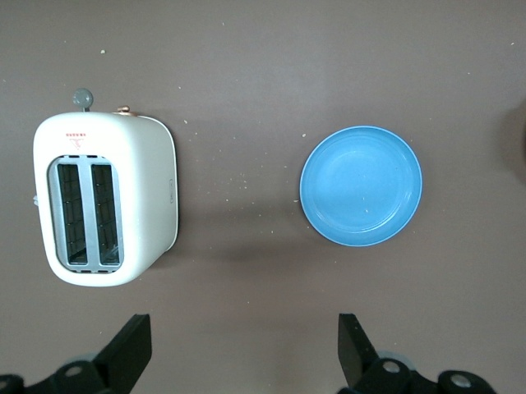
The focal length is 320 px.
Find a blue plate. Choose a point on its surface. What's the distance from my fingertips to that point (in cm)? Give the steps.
Where the fingertips would meet: at (245, 320), depth ≈ 16.4 cm
Blue plate: at (360, 184), depth ≈ 53.3 cm
Ahead = object depth - fingertip depth = 53.3 - 16.4 = 36.9 cm
Right of the fingertips ≈ 16.9 cm
Down from the fingertips ≈ -8.9 cm
Total distance = sqrt(ahead^2 + right^2 + down^2) = sqrt(36.9^2 + 16.9^2 + (-8.9)^2) = 41.6 cm
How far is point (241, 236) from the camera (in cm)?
56.0
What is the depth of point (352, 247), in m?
0.560
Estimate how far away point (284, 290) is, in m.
0.578
